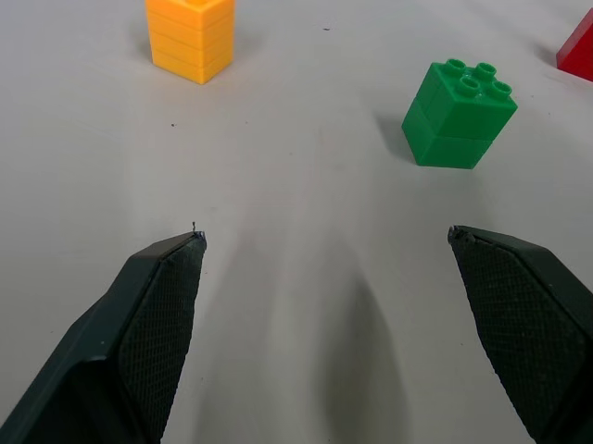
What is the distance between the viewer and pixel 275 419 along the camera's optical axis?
97mm

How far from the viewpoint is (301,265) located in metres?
0.13

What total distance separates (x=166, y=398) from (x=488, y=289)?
7.2cm

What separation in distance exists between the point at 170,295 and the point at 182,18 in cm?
13.7

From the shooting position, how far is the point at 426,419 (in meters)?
0.10

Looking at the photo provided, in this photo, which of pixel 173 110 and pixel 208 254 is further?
pixel 173 110

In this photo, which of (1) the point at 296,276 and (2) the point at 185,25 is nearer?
(1) the point at 296,276

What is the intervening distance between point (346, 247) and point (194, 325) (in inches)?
2.37

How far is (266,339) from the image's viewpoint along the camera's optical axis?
0.361 feet

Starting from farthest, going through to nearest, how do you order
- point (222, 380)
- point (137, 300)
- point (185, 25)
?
point (185, 25) > point (222, 380) > point (137, 300)

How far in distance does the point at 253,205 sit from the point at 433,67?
0.10m

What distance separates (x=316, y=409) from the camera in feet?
0.33

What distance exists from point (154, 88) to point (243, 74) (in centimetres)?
4.7

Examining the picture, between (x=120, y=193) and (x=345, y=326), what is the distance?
0.09m

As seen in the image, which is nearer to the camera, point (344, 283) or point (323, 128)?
point (344, 283)

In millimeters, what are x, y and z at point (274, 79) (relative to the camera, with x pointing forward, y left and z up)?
(198, 12, 79)

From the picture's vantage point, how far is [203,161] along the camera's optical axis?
15.1cm

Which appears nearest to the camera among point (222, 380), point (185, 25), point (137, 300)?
point (137, 300)

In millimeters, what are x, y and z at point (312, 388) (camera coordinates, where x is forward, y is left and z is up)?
(104, -5, -47)

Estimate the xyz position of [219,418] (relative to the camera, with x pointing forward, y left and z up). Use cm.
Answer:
(9.5, 2.0, -5.1)

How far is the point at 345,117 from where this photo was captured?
188 millimetres

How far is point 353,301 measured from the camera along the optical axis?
12.3 centimetres

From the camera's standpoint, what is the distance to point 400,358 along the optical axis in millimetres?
113
